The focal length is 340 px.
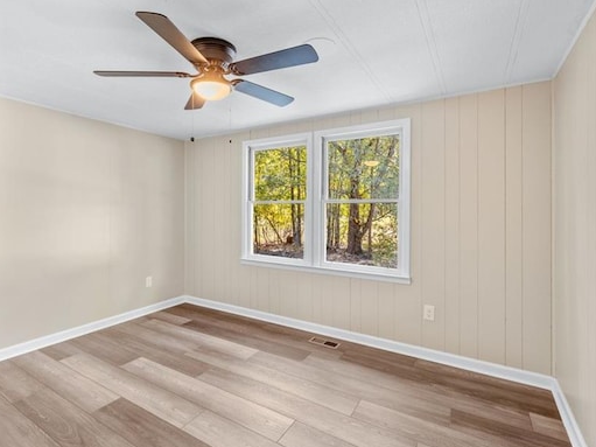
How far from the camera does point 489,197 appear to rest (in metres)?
2.91

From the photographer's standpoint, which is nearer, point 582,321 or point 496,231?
point 582,321

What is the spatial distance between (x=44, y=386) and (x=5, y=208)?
60.5 inches

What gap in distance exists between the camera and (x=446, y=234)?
3078 millimetres

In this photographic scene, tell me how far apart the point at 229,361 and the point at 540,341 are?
2458 mm

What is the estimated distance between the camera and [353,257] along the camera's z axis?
3593 mm

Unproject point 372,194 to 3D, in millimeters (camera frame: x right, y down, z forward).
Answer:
(722, -291, 3456)

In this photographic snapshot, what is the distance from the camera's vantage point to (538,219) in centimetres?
276

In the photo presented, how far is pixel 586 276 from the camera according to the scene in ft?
6.53

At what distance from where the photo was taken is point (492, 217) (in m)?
2.91

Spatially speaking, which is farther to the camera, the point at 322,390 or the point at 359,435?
the point at 322,390

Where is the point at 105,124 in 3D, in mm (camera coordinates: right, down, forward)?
(-2114, -1086, 3548)

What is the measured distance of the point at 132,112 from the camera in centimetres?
326

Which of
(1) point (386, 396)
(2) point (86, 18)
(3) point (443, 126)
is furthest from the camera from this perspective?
(3) point (443, 126)

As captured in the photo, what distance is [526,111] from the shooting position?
2777 mm

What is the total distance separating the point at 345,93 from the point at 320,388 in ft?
7.67

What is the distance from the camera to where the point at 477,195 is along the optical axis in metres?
2.95

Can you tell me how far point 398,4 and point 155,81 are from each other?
1763 millimetres

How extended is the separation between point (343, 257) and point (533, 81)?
214 cm

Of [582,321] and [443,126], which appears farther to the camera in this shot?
[443,126]

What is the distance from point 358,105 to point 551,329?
7.70ft

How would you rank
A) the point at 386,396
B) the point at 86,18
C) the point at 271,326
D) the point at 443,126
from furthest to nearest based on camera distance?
the point at 271,326, the point at 443,126, the point at 386,396, the point at 86,18

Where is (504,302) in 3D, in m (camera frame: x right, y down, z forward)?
(1.63, 0.63, 2.89)
